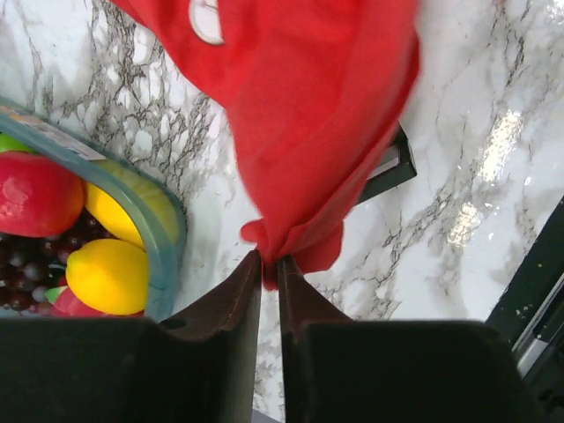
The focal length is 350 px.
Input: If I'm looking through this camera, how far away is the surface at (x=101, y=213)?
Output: The surface at (x=101, y=213) sits about 32.2 centimeters away.
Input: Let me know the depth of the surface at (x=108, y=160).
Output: Somewhere near 33.4 centimeters.
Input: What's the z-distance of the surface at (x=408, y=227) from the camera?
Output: The depth is 29.2 centimeters.
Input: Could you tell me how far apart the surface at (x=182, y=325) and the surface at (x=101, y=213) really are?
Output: Approximately 29.2 centimeters.
